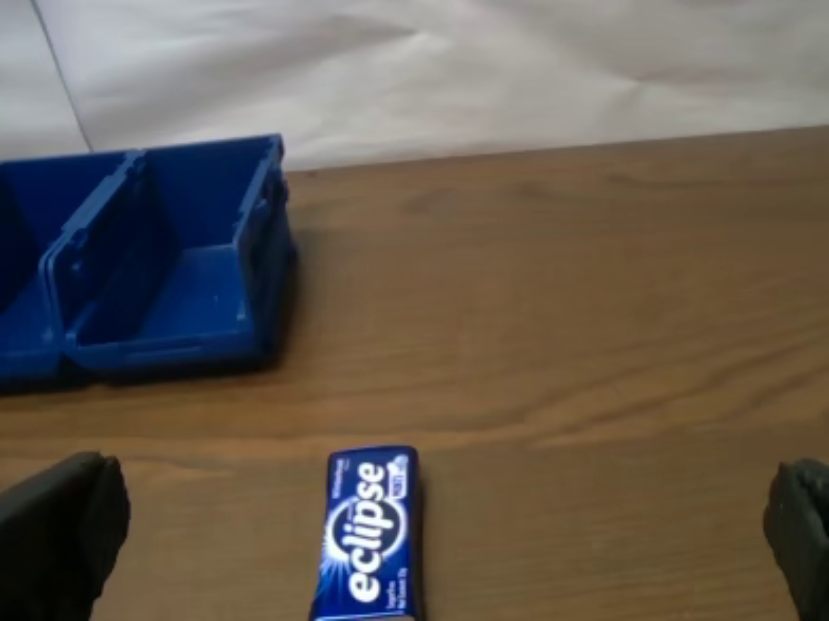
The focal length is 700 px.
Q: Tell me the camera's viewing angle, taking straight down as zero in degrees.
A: 54
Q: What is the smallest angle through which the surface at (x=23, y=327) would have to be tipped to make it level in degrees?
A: 0
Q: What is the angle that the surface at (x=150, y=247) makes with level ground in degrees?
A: 87
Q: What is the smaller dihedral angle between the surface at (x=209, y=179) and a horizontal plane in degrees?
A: 90
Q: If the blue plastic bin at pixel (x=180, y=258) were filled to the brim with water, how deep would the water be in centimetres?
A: 7.8
